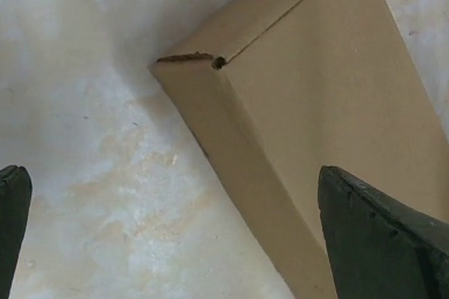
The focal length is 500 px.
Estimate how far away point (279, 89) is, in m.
0.196
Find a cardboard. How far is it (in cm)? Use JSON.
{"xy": [292, 85], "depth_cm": 19.9}
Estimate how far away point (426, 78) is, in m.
0.317
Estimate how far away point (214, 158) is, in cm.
23.8
